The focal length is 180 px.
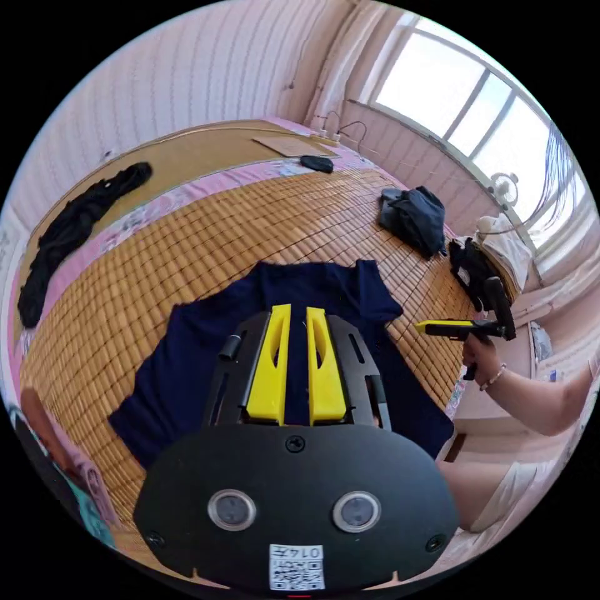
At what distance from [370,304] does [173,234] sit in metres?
0.428

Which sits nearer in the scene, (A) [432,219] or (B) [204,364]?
(B) [204,364]

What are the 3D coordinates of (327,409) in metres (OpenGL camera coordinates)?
(0.010, -0.041, -0.062)

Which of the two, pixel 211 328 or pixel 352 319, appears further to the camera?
pixel 352 319

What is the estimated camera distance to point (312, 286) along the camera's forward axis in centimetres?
31.5

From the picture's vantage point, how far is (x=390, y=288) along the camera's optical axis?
36.7 centimetres

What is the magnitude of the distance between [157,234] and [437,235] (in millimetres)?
752

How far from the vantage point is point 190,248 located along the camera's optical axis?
0.931 feet

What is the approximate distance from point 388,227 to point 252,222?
14.91 inches

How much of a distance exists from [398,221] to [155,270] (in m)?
0.615

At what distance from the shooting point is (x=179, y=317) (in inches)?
9.06

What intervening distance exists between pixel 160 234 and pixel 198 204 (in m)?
0.117

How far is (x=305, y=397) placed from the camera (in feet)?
0.800

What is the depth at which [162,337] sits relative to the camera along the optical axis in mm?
211

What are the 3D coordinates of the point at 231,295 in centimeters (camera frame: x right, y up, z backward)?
(-11.3, 1.5, -26.9)

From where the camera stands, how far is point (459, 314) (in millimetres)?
416

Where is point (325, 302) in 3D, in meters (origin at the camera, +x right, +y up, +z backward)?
(0.042, 0.005, -0.313)

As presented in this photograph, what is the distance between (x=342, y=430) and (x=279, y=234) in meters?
0.355

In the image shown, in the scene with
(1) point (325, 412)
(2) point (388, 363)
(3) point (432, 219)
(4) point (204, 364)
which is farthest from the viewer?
(3) point (432, 219)

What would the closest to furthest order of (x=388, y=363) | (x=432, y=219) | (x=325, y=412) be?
(x=325, y=412) < (x=388, y=363) < (x=432, y=219)

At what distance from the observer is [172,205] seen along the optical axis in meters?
0.319

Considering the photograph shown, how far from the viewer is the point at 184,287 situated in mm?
251

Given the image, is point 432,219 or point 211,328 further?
point 432,219
